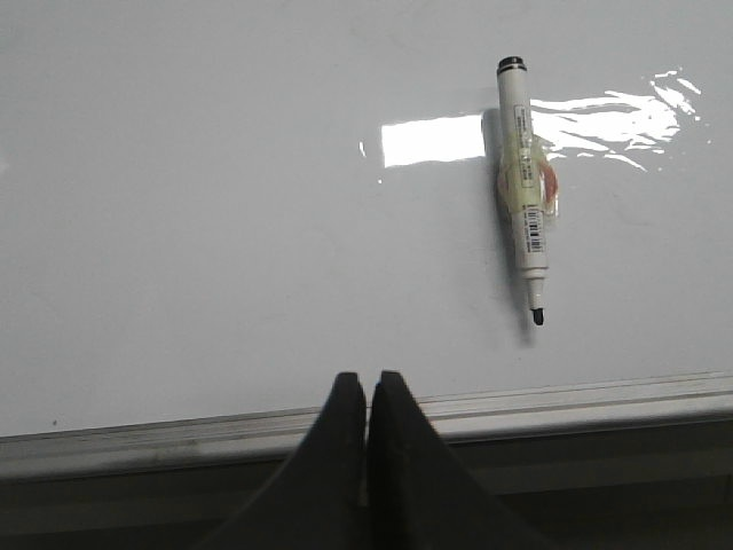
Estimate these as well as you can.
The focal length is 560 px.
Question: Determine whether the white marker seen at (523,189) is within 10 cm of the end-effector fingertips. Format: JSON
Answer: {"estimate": false}

